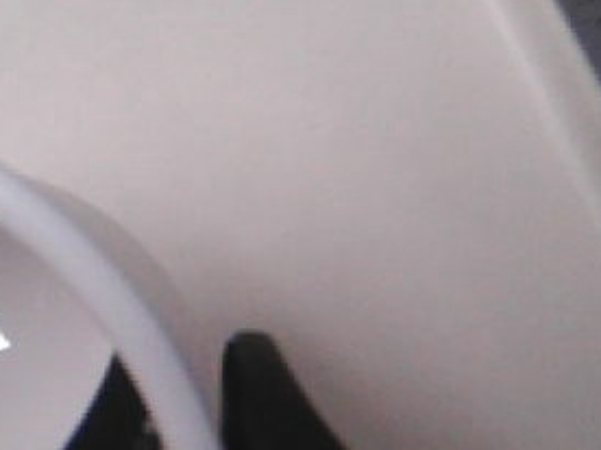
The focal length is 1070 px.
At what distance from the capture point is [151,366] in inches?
3.76

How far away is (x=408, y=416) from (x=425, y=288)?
2.9 cm

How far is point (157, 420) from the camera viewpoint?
9.4 cm

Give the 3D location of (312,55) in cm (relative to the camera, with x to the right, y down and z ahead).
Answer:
(0.3, -4.1, 26.1)

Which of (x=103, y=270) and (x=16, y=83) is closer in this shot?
(x=103, y=270)

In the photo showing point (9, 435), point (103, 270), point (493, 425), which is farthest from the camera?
point (493, 425)

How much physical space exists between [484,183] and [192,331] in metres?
0.077

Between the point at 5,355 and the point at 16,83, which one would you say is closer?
the point at 5,355

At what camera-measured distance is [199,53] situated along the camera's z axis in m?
0.260

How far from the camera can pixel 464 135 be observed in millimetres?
260

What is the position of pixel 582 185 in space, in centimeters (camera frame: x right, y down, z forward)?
(6.5, -1.0, 25.9)

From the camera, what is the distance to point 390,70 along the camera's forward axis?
0.262m

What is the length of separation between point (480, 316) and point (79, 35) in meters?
0.116

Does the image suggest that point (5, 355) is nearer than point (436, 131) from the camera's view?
Yes

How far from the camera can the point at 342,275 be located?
0.832 feet

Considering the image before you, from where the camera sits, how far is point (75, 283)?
0.096 metres

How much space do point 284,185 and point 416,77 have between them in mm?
42

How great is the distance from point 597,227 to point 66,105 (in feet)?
0.420

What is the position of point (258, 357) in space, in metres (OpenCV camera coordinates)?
(-0.004, 0.013, 0.109)

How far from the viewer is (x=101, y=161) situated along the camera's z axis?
0.834 ft

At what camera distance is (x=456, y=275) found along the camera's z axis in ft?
0.836

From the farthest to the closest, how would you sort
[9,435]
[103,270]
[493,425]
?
[493,425] > [9,435] > [103,270]

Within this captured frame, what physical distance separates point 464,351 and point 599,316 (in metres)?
0.031
